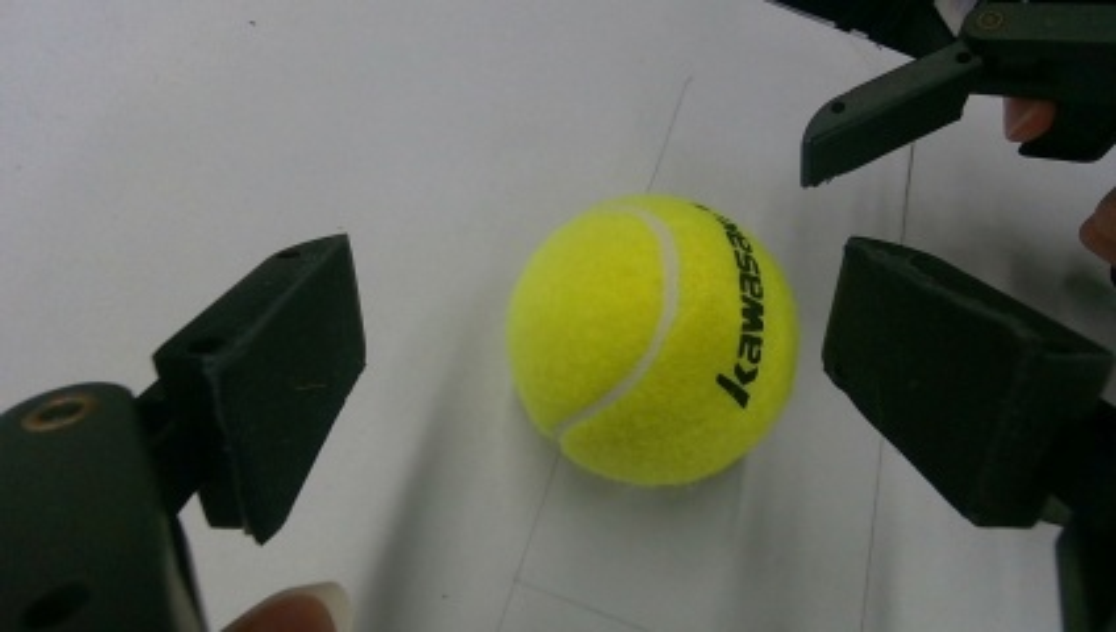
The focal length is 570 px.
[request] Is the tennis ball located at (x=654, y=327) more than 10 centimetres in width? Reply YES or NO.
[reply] NO
